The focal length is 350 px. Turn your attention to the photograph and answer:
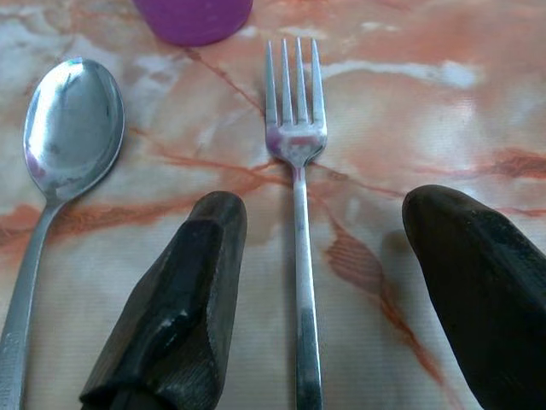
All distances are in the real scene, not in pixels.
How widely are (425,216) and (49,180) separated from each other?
0.415 ft

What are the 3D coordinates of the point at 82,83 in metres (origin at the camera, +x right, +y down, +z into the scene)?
(-0.073, -0.046, 0.130)

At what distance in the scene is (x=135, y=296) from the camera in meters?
0.062

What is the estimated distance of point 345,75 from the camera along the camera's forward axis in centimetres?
15.0

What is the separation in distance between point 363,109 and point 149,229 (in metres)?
0.095

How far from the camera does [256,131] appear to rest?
0.139 m

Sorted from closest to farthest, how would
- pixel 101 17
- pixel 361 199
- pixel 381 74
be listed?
pixel 361 199 → pixel 381 74 → pixel 101 17

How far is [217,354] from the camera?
65mm

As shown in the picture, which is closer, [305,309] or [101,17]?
[305,309]

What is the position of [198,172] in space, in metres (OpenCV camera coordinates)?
(-0.029, -0.012, 0.133)

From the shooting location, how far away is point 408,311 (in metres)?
0.103

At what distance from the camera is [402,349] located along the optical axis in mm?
98

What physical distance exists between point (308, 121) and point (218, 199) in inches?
2.40

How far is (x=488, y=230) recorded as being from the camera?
0.068 m

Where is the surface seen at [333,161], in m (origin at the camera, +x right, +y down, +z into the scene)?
(0.023, -0.015, 0.130)

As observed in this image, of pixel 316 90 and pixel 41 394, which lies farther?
pixel 316 90

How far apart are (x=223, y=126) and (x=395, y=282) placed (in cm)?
8.8

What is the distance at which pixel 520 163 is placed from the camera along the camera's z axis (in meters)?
0.124

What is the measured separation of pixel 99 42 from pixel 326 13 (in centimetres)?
11.6

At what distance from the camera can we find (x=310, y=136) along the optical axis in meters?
0.133

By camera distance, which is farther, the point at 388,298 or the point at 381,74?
the point at 381,74

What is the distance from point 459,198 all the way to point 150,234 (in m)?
0.097

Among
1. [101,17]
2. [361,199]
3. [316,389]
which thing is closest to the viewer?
[316,389]
